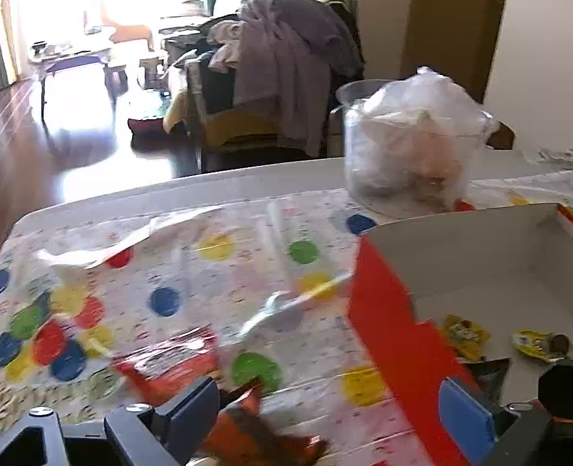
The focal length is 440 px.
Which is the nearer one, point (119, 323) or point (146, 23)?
point (119, 323)

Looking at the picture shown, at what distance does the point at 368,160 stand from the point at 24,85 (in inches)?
189.01

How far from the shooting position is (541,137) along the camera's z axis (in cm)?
115.8

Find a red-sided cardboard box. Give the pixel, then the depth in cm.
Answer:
(393, 333), 36.2 cm

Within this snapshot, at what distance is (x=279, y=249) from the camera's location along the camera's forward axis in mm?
551

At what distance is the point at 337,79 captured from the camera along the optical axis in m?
2.027

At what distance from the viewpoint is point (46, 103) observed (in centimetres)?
329.1

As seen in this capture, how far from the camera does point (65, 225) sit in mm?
588

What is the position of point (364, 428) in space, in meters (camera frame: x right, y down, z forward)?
(0.066, 0.167, 0.349)

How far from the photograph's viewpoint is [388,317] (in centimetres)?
36.8

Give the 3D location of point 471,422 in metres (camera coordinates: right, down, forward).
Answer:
(0.049, 0.050, 0.103)

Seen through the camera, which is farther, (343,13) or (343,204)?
(343,13)

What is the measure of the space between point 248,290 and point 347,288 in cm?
11.2

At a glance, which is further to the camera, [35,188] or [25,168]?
[25,168]

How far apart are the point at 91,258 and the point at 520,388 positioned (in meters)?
0.515

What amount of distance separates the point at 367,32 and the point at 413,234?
2035 mm

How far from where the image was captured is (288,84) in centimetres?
192.8

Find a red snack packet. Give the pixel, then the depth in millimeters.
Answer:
(174,365), 367 millimeters

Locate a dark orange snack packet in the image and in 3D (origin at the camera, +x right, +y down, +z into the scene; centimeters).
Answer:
(269, 445), at (-1.4, 15.0, 28.9)

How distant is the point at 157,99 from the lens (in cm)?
286.3
